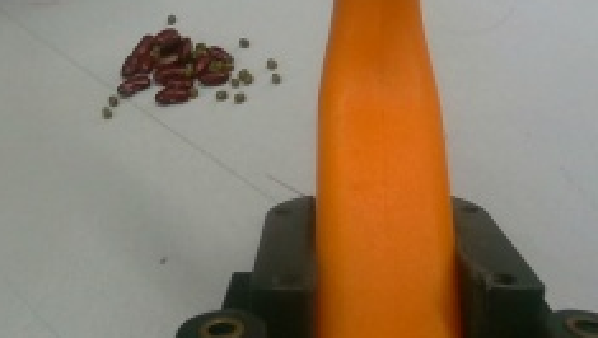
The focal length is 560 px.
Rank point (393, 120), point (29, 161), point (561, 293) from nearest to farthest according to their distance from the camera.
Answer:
point (393, 120), point (561, 293), point (29, 161)

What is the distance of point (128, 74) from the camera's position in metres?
0.284

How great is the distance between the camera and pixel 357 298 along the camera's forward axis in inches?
3.24

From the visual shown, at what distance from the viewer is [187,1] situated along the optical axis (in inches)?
12.78

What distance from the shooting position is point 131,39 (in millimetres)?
305

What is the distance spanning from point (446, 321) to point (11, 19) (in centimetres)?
32.6

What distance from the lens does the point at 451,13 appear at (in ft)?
0.979

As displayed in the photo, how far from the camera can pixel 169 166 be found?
243 millimetres

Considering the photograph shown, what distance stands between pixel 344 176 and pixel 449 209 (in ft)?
0.061

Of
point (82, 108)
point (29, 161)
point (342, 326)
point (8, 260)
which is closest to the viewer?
point (342, 326)

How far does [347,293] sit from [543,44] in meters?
0.240

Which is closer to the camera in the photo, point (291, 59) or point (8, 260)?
point (8, 260)

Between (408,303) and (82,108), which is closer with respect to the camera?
(408,303)

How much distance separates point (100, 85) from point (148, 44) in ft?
0.111

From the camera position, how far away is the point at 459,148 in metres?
0.236

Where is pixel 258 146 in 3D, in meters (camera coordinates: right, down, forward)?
(-0.018, -0.010, 0.247)

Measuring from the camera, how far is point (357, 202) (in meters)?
0.091

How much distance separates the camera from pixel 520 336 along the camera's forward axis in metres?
0.074

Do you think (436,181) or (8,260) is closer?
(436,181)

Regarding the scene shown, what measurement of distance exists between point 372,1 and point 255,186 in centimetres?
12.8

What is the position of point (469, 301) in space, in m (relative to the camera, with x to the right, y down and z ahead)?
(0.025, 0.019, 0.079)

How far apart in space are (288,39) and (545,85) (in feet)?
0.424

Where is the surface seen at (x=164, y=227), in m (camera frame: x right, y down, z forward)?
(-0.053, 0.024, 0.222)
